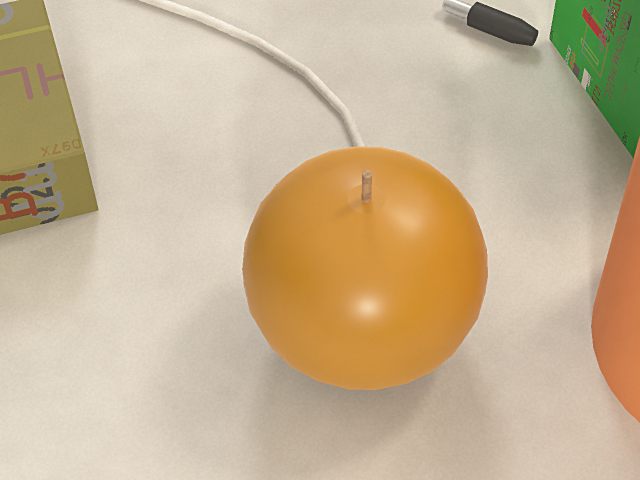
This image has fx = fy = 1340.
Taking depth into account, the spot at pixel (75, 301) and the plug at (493, 21) are 17 cm apart.
distance from the spot at pixel (629, 255) to the spot at pixel (312, 218) is roughly 8 cm
The camera is separated from the plug at (493, 21) by 46 cm.
The camera sees the spot at pixel (492, 409) at a depth of 38 cm.
The camera depth at the spot at pixel (423, 156) is 43 cm.
Seen from the camera, the spot at pixel (391, 277) lies at a depth of 34 cm.
